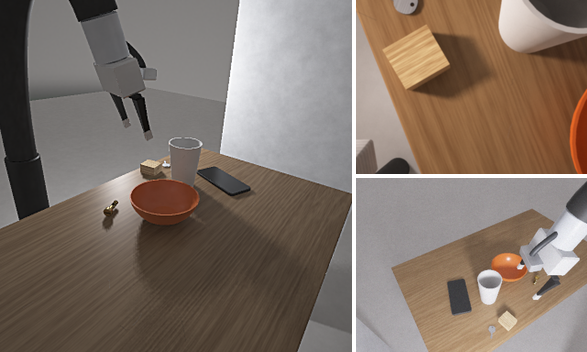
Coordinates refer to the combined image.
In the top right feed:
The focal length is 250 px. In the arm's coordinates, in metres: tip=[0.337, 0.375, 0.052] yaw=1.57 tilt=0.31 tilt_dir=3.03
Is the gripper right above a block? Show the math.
Block: at (416, 58)
Spot straight below the gripper: (474, 124)
Offset right in the image ≈ -0.051 m
Offset up in the image ≈ 0.063 m
Image right, in the arm's axes = (cos(yaw), sin(yaw)) = (cos(1.57), sin(1.57)) = (0.001, 1.000)
Image up, in the arm's axes = (-sin(yaw), cos(yaw)) = (-1.000, 0.001)
Move = offset right · image right + offset up · image up = -0.051 · (0.001, 1.000) + 0.063 · (-1.000, 0.001) = (-0.063, -0.051) m
Goal = tip + move = (0.337, 0.375) + (-0.063, -0.051) = (0.274, 0.324) m
Distance to move = √((-0.063)² + (-0.051)²) = 0.081 m
Lined up (within 0.02 m)? 0.081 ≥ 0.02, so no
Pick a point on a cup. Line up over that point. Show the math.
Cup: at (546, 33)
Spot straight below the gripper: (474, 124)
Offset right in the image ≈ 0.040 m
Offset up in the image ≈ 0.063 m
Image right, in the arm's axes = (cos(yaw), sin(yaw)) = (cos(1.57), sin(1.57)) = (0.001, 1.000)
Image up, in the arm's axes = (-sin(yaw), cos(yaw)) = (-1.000, 0.001)
Move = offset right · image right + offset up · image up = 0.040 · (0.001, 1.000) + 0.063 · (-1.000, 0.001) = (-0.063, 0.040) m
Goal = tip + move = (0.337, 0.375) + (-0.063, 0.040) = (0.274, 0.415) m
Distance to move = √((-0.063)² + 0.040²) = 0.075 m
Lined up before the move (within 0.02 m)? 0.075 ≥ 0.02, so no
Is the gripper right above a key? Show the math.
Key: at (405, 6)
Spot straight below the gripper: (474, 124)
Offset right in the image ≈ -0.063 m
Offset up in the image ≈ 0.117 m
Image right, in the arm's axes = (cos(yaw), sin(yaw)) = (cos(1.57), sin(1.57)) = (0.001, 1.000)
Image up, in the arm's axes = (-sin(yaw), cos(yaw)) = (-1.000, 0.001)
Move = offset right · image right + offset up · image up = -0.063 · (0.001, 1.000) + 0.117 · (-1.000, 0.001) = (-0.117, -0.063) m
Goal = tip + move = (0.337, 0.375) + (-0.117, -0.063) = (0.220, 0.312) m
Distance to move = √((-0.117)² + (-0.063)²) = 0.133 m
Lined up (within 0.02 m)? 0.133 ≥ 0.02, so no
